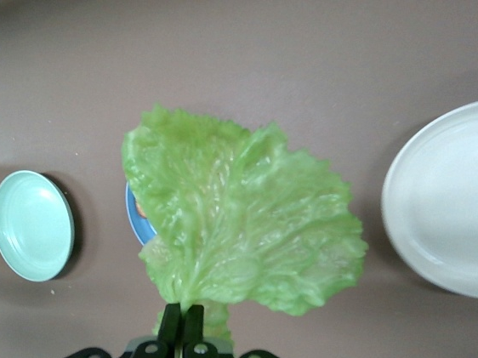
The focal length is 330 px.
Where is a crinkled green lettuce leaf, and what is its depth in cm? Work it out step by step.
Location: (252, 220)
Edge pixels: (216, 118), (270, 308)
Span in the image = √((270 − 216)² + (308 − 118)²) = 198 px
Physical span ≈ 9.7 cm
Depth = focal length × physical span ÷ span in the image = 330 × 9.7 ÷ 198 = 16.2 cm
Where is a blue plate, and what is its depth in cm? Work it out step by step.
Location: (32, 221)
Edge pixels: (32, 172), (32, 281)
Span in the image = 281 − 172 = 109 px
Physical span ≈ 19.5 cm
Depth = focal length × physical span ÷ span in the image = 330 × 19.5 ÷ 109 = 59.0 cm
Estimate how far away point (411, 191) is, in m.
0.360
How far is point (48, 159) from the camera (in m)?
0.581
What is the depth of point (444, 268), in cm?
35.3
